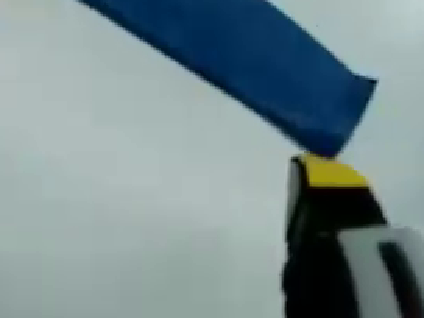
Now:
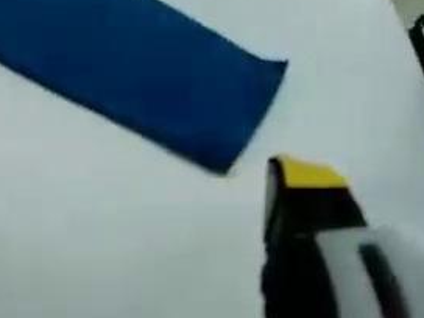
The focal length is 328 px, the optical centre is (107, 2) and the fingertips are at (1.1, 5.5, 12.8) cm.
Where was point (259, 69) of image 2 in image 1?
[352, 83]
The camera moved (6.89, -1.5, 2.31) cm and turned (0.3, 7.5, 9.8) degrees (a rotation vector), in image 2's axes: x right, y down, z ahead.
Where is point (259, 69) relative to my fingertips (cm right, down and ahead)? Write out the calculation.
Match in image 1: (352, 83)
Lens distortion: too large to triangulate
Depth by eye: about 19.6 cm
Right of the camera: about 10.0 cm
Down from the camera: about 4.4 cm
Offset = (right, down, depth) - fingertips = (10.0, 4.4, 19.6) - (1.1, 5.5, 12.8) = (8.9, -1.1, 6.8) cm
If I closed now, would that point be between the fingertips? no
